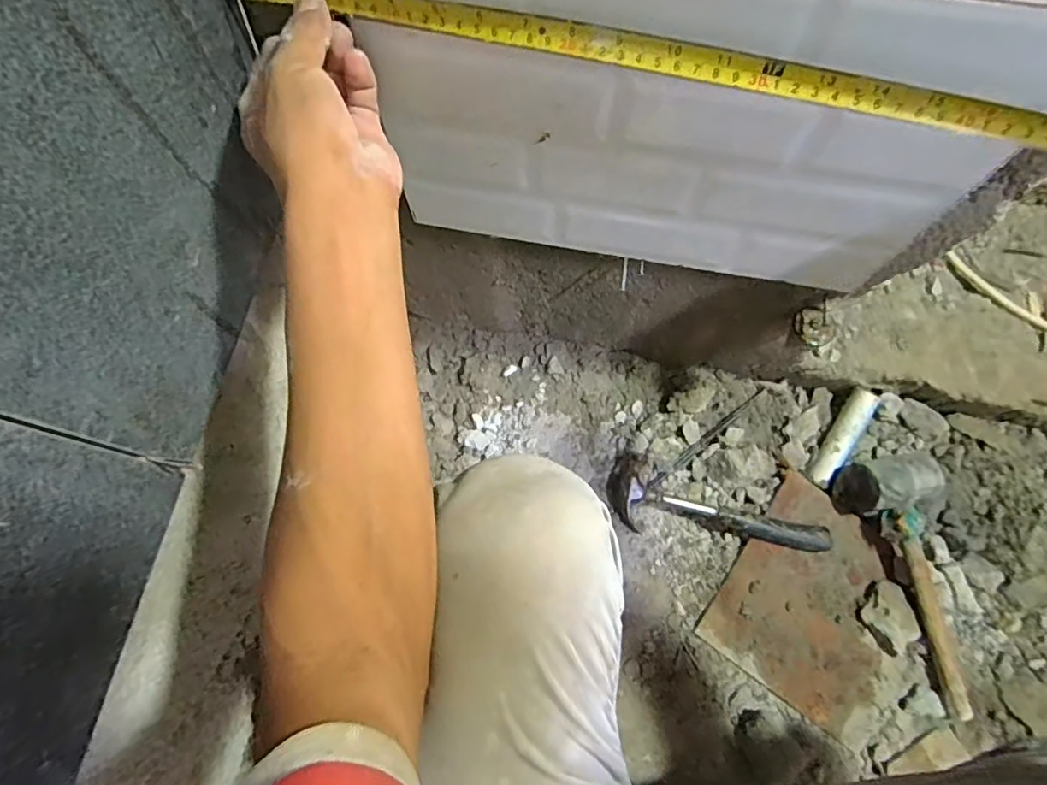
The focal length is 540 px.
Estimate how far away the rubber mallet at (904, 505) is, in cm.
67.2
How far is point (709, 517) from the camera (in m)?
0.645
